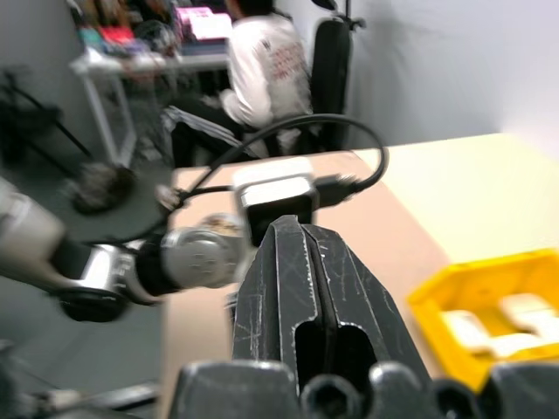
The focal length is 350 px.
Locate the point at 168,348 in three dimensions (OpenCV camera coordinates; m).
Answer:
(-0.122, 0.161, 0.393)

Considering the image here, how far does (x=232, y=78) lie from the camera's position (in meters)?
1.13

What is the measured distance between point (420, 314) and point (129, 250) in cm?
30.7

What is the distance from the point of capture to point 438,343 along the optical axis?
334mm

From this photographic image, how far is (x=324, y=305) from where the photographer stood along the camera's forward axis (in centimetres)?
6.3

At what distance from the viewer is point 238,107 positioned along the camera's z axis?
3.817ft

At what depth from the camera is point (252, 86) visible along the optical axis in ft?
3.60

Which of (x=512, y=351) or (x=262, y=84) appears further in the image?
(x=262, y=84)

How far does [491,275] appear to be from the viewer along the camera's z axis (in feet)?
1.22

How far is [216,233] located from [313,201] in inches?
4.85

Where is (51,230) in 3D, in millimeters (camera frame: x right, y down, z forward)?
(-200, 19, 306)

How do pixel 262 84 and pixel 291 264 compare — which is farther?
pixel 262 84

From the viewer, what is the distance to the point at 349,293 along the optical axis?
0.213ft

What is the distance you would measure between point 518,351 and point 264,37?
1.01m

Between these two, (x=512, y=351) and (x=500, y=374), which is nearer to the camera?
(x=500, y=374)

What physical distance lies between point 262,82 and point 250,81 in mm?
39

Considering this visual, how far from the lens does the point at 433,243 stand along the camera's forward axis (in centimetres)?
51.0
